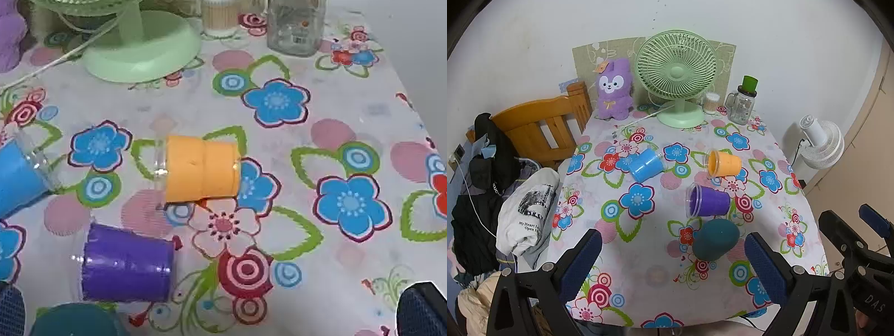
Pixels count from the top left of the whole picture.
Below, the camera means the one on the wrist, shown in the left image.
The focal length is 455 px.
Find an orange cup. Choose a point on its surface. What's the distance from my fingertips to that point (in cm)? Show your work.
Where the fingertips would meet: at (213, 281), depth ≈ 12.9 cm
Orange cup: at (203, 169), depth ≈ 41.8 cm
Ahead = object depth − fingertip depth = 41.8 − 12.9 = 28.9 cm
Right of the fingertips ≈ -0.7 cm
Down from the fingertips ≈ -2.5 cm
Straight-line distance = √(ahead² + right² + down²) = √(28.9² + (-0.7)² + (-2.5)²) = 29.0 cm
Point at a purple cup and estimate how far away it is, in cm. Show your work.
Pixel: (129, 263)
Opposite edges: (81, 261), (175, 267)
Apparent size = √((175 − 81)² + (267 − 261)²) = 94 px
Physical size ≈ 7.4 cm
Depth = focal length × physical size ÷ apparent size = 455 × 7.4 ÷ 94 = 35.8 cm
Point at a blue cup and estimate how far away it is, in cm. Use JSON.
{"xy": [11, 180], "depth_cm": 42.4}
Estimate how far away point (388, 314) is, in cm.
35.6
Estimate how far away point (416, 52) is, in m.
0.79
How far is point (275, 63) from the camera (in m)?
0.62
